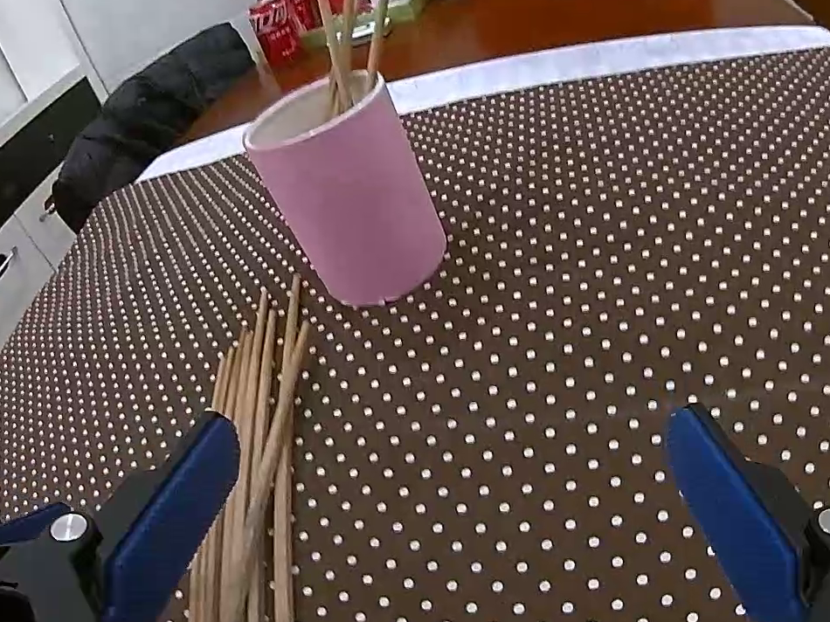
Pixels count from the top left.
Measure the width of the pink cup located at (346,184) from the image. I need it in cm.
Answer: Maybe 7.7 cm.
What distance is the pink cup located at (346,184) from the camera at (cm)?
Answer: It's about 25.9 cm away.
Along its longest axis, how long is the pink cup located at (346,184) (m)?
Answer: Approximately 0.135 m.
